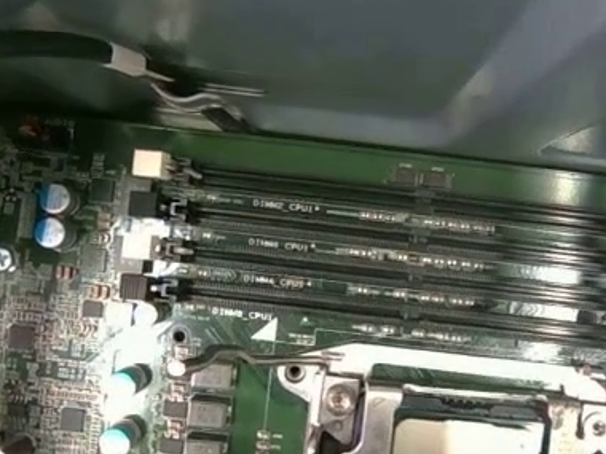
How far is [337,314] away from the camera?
0.172m

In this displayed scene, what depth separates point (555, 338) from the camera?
17.0 cm

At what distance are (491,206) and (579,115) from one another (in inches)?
1.77

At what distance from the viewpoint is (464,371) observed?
17.0cm

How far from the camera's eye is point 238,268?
172mm

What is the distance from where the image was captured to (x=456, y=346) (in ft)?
0.561

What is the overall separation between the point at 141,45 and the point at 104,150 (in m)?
0.054

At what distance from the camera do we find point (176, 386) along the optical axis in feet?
0.562

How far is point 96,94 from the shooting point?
0.513ft

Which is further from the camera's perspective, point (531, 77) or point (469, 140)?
point (469, 140)

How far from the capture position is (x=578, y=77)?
110mm

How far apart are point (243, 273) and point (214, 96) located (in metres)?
0.048

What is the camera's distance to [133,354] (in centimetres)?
17.3

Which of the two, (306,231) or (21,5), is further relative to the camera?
(306,231)

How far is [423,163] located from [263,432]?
8.6 cm

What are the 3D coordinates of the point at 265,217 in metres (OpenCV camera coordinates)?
(-0.010, -0.002, 0.172)

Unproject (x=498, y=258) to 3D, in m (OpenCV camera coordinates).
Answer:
(0.053, 0.009, 0.171)

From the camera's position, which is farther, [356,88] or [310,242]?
[310,242]

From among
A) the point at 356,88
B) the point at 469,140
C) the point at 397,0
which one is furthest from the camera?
the point at 469,140

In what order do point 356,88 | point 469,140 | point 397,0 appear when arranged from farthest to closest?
1. point 469,140
2. point 356,88
3. point 397,0

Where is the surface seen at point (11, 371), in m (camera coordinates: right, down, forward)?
(-0.081, 0.040, 0.173)

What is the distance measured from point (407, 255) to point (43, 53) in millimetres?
101
